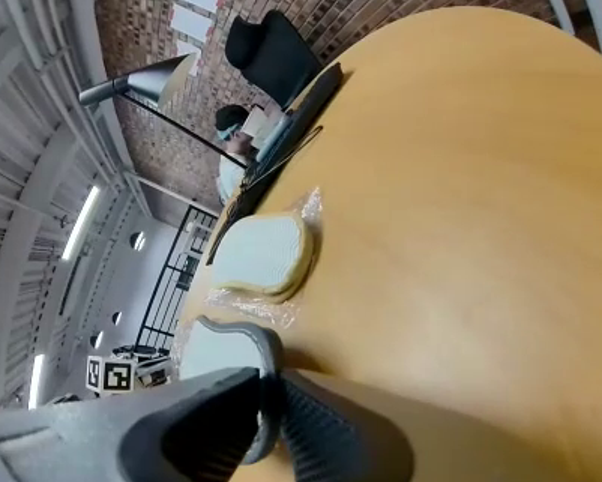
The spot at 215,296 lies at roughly 41.0 centimetres from the camera.
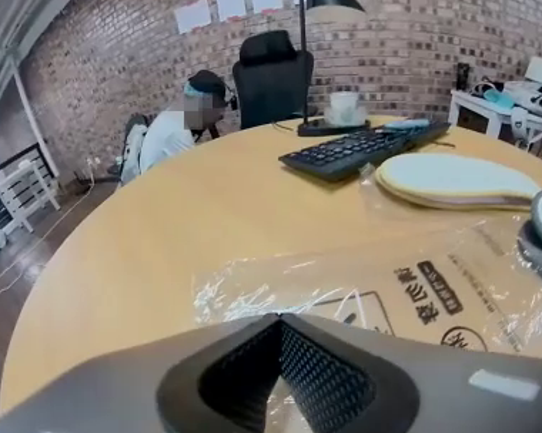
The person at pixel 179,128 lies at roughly 97.7 centimetres from the camera.
